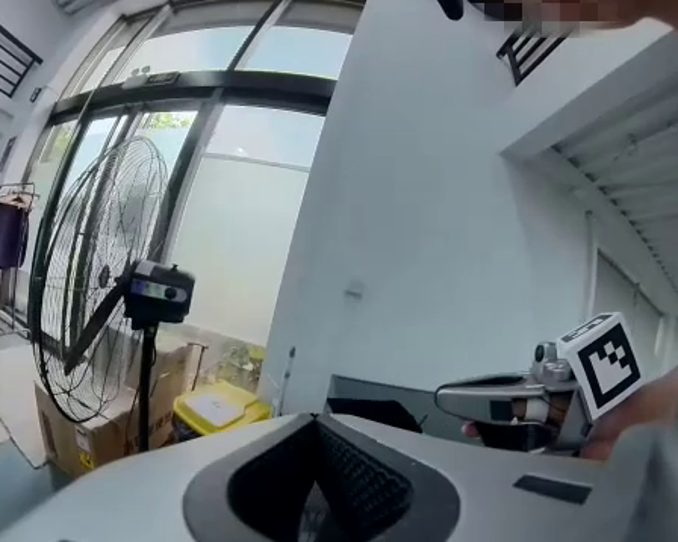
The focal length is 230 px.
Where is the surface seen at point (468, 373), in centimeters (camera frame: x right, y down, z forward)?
(77.0, 57.1, 117.7)

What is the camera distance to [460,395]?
18.8cm

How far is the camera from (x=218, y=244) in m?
1.40

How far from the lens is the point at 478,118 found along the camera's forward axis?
1.36 m

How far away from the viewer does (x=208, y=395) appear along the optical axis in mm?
868

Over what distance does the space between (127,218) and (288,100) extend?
1.49 meters

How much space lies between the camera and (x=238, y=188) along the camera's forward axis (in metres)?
1.46

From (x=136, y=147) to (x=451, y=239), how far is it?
7.971 ft

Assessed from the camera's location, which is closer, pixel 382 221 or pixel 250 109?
pixel 382 221

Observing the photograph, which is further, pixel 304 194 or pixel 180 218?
pixel 180 218

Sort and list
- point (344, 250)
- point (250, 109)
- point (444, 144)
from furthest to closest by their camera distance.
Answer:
point (250, 109) → point (444, 144) → point (344, 250)

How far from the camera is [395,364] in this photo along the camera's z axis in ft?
3.72

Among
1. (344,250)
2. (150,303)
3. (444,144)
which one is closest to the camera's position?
(150,303)

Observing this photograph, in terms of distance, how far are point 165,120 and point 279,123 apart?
0.98 metres

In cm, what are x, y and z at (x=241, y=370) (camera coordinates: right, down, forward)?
(-59.3, 59.8, 123.5)

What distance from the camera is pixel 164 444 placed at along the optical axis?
0.86 m

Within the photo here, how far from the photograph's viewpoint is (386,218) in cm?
121.1

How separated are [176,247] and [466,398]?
1742 mm

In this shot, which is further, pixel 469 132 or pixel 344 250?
pixel 469 132

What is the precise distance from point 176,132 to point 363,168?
1515 mm

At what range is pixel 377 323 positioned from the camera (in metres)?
1.15

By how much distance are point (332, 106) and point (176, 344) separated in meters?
1.62

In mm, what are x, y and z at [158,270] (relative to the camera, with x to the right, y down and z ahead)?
(-477, -16, 508)
